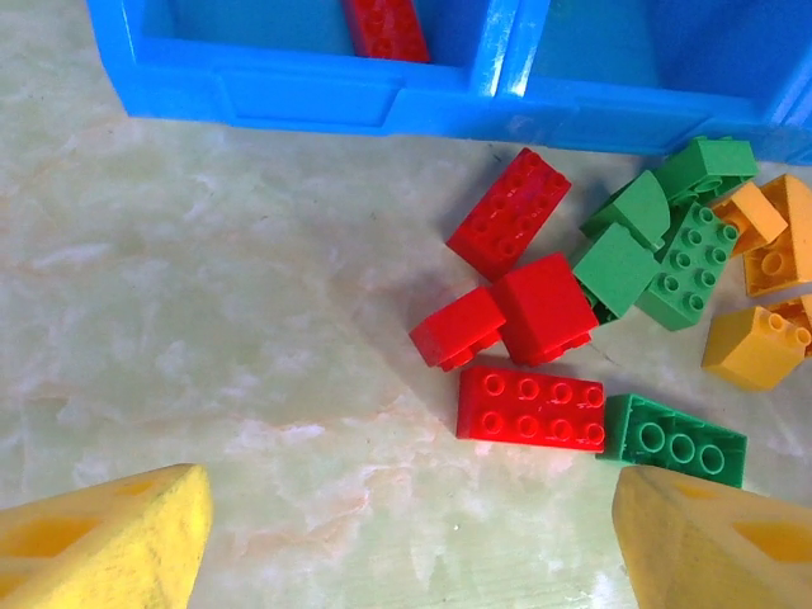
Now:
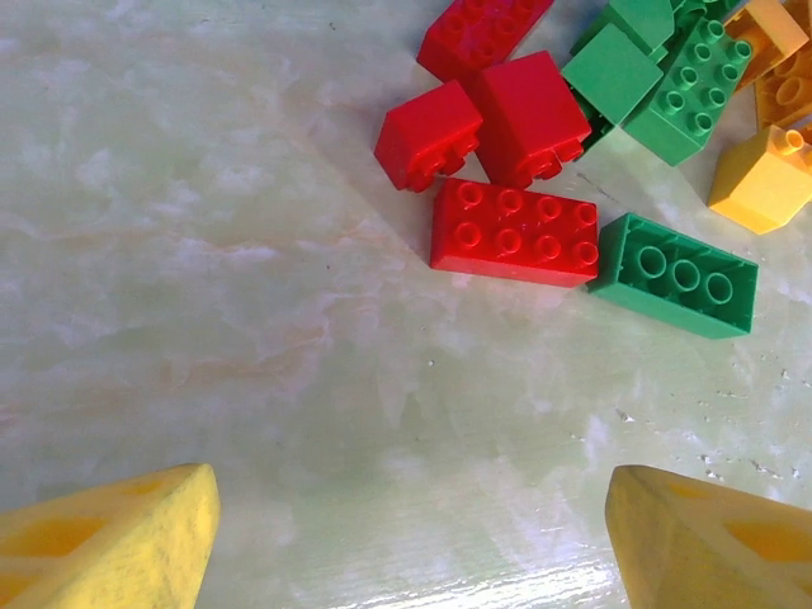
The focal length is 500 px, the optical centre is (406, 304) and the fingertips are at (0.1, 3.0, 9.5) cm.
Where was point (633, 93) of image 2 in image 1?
[635, 286]
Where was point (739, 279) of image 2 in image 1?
[730, 450]
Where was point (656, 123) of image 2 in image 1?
[655, 300]
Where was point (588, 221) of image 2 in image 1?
[595, 403]
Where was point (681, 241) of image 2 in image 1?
[678, 416]
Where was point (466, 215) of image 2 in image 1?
[490, 404]
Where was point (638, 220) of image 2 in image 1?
[640, 399]
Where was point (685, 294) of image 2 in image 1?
[681, 466]
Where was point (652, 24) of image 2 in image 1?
[651, 220]
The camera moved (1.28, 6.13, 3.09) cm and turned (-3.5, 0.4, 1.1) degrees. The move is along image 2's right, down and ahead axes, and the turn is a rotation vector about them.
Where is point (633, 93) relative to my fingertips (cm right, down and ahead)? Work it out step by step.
Match in image 1: (635, 286)
Lens distortion: small
Corrected for the turn = (635, 286) rotated by (3.5, -0.4, -1.1) degrees = (631, 251)
Parallax in y = 251 − 93 = 158 px
Pixels from centre = 251 − 304 = -53 px
Depth = (focal length × move down − pixels from centre × move ahead) ÷ parallax = (500 × 6.13 − (-53) × 3.09) ÷ 158 = (3065 − (-163.77)) ÷ 158 = 3228.77 ÷ 158 = 20.4 cm
Right of the camera ≈ 9.4 cm
Down from the camera ≈ -8.7 cm
From the fingertips = (right, down, depth) − fingertips = (9.4, -8.7, 20.4) − (0.1, 3.0, 9.5) = (9.3, -11.7, 10.9) cm
Between the fingers? no
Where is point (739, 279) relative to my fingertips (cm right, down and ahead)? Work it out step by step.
Match in image 1: (730, 450)
Lens distortion: small
Corrected for the turn = (730, 450) rotated by (3.5, -0.4, -1.1) degrees = (723, 411)
Parallax in y = 411 − 279 = 132 px
Pixels from centre = 411 − 304 = 107 px
Depth = (focal length × move down − pixels from centre × move ahead) ÷ parallax = (500 × 6.13 − 107 × 3.09) ÷ 132 = (3065 − 330.63) ÷ 132 = 2734.37 ÷ 132 = 20.7 cm
Right of the camera ≈ 14.0 cm
Down from the camera ≈ -1.0 cm
From the fingertips = (right, down, depth) − fingertips = (14.0, -1.0, 20.7) − (0.1, 3.0, 9.5) = (13.9, -4.0, 11.2) cm
Between the fingers? no
